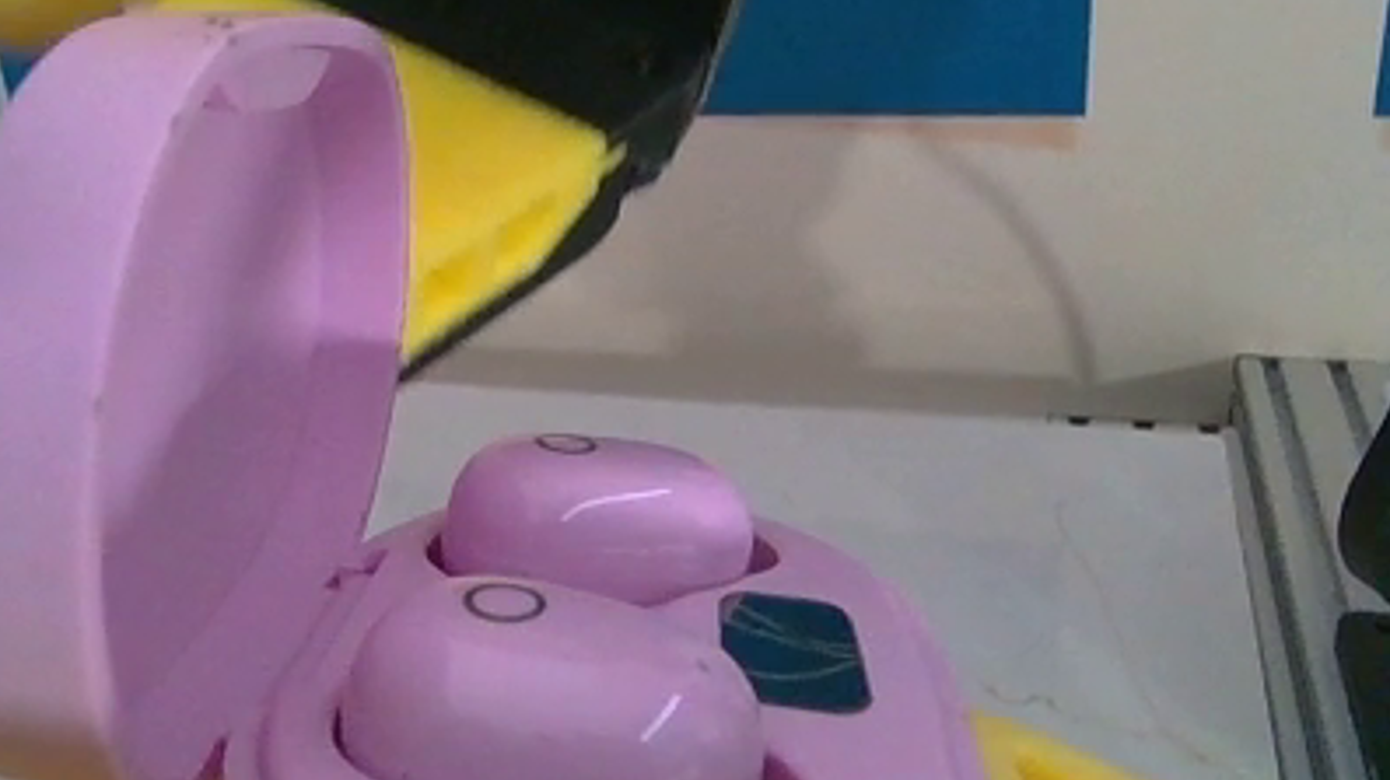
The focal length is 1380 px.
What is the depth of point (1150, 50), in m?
0.639
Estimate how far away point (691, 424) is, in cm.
68.1
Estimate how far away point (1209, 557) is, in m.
0.542
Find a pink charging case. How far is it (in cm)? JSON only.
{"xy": [166, 306], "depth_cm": 7.8}
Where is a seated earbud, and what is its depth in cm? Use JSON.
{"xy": [603, 515], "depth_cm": 8.7}
